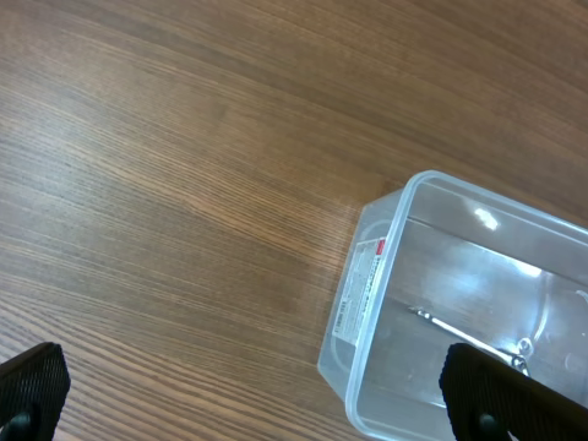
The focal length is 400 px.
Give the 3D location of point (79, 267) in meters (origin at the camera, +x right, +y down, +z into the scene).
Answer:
(-0.175, 0.038, 0.309)

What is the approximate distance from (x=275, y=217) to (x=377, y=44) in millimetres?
203

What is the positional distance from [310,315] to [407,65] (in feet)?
0.864

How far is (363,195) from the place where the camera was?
38.1cm

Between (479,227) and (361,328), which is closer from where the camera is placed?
(361,328)

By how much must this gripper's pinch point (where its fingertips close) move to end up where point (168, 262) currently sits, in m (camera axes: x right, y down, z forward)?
(-0.097, 0.002, 0.234)

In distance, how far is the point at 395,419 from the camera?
0.362m

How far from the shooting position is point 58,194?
1.015 ft

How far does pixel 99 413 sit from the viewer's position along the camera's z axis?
0.995ft

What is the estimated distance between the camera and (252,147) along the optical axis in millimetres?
357

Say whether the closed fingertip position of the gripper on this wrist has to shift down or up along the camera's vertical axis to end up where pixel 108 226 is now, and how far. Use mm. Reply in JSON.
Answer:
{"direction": "up", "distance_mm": 30}

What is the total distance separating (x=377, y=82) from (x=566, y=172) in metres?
0.228

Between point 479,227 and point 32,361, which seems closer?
point 32,361

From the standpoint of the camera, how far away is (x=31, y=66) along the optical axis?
31.3 cm

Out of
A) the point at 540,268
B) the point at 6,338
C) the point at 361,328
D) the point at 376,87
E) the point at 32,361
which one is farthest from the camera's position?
the point at 540,268

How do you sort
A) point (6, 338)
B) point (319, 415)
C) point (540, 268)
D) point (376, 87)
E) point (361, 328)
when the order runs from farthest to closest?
point (540, 268) > point (376, 87) > point (319, 415) > point (6, 338) > point (361, 328)

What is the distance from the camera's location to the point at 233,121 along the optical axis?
35.5 centimetres

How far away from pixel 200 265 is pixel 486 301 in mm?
280

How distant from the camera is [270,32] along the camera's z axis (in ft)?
1.222

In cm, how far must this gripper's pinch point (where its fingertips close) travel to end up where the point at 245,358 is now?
26.0

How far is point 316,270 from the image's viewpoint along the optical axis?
0.362m

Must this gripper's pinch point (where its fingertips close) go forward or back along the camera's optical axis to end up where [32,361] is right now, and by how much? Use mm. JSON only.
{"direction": "back", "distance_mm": 18}

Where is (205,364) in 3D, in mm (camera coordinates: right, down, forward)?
(-75, 121, 329)

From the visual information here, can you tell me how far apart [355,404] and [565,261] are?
0.267 m

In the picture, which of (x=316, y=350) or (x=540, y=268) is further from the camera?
(x=540, y=268)

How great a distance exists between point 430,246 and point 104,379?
313 mm

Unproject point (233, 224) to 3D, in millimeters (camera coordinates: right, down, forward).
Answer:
(-54, 4, 346)
